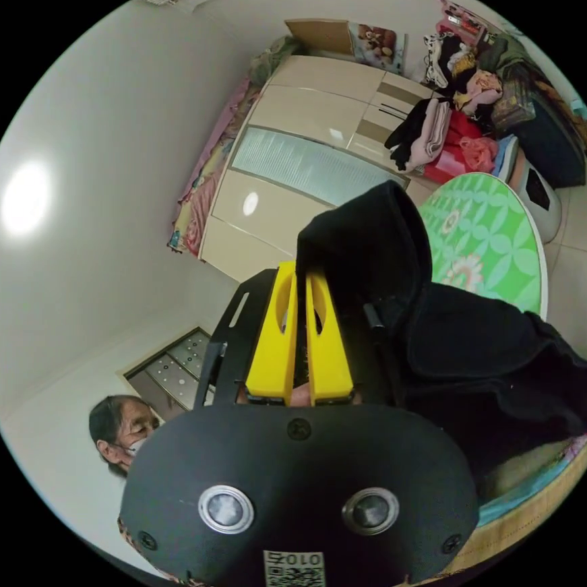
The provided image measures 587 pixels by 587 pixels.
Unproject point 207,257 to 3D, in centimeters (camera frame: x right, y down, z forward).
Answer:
(-88.6, -36.1, 180.0)

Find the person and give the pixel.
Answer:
(121, 423)

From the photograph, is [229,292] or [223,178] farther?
[229,292]

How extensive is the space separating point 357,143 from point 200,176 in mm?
1553

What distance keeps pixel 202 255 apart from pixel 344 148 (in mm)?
1634

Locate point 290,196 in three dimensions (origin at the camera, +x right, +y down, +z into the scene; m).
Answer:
(-0.034, -0.761, 1.367)

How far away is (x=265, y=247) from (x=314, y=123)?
111.1 centimetres

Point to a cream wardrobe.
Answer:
[296,160]

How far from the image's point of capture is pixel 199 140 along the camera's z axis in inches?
57.69

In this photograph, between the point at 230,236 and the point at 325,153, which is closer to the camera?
the point at 325,153

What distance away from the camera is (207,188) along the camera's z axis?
1.61 metres

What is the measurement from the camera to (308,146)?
120.2 centimetres

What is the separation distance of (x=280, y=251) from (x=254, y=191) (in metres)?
0.56

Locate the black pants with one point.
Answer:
(451, 356)

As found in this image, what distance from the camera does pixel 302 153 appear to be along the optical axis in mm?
1233

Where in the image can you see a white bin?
(539, 194)

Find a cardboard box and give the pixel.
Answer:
(317,29)

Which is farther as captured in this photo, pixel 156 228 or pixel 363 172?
pixel 156 228

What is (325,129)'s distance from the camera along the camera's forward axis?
1113 millimetres

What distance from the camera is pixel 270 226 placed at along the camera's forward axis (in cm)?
148.4

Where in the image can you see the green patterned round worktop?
(492, 241)

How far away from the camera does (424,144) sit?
2.140 feet

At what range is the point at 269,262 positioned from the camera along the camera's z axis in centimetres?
158.1
